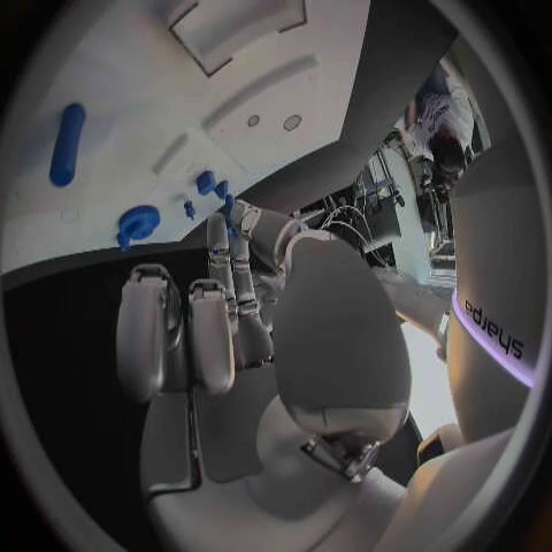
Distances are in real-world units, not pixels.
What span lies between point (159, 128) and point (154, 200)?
9.9 centimetres

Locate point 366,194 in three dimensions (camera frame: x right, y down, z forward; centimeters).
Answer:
(94.1, -64.2, 130.0)

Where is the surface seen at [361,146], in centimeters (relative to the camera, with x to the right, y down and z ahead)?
(20.4, -23.4, 27.1)

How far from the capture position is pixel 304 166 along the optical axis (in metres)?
0.29

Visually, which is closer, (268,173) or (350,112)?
(350,112)

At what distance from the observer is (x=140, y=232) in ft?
0.56

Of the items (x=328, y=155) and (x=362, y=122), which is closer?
(x=362, y=122)

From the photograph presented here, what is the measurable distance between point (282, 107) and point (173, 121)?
102 mm

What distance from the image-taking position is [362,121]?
18.5 cm

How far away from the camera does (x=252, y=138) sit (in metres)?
0.15

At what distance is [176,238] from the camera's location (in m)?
0.32

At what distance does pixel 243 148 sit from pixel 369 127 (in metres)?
0.24

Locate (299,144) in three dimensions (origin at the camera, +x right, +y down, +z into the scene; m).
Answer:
(0.042, -0.157, 0.199)

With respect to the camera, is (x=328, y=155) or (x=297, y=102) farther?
(x=328, y=155)

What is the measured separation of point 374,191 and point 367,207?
0.499 ft

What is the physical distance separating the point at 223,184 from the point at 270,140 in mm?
81

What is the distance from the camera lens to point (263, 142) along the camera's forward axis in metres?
0.17

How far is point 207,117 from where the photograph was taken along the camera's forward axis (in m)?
0.10

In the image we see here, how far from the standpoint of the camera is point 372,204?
1.33 m

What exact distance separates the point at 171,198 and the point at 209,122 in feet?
0.36

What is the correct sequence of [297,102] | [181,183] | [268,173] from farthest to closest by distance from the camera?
[268,173], [181,183], [297,102]

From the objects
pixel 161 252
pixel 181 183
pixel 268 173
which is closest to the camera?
pixel 181 183

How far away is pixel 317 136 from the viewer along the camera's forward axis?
0.632 ft
